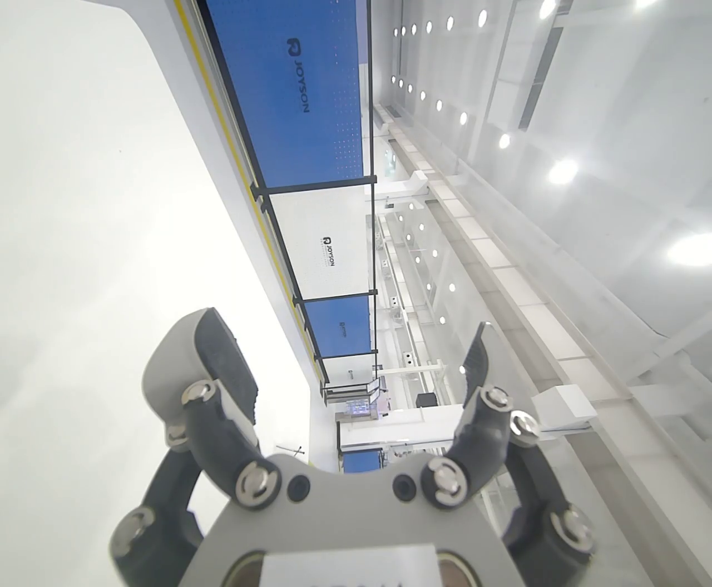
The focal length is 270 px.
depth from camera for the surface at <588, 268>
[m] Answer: About 2.77 m.
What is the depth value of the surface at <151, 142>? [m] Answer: About 0.28 m.
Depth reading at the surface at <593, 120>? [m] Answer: About 2.38 m.
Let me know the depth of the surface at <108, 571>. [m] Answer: About 0.18 m.
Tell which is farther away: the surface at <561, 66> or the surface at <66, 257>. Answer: The surface at <561, 66>.
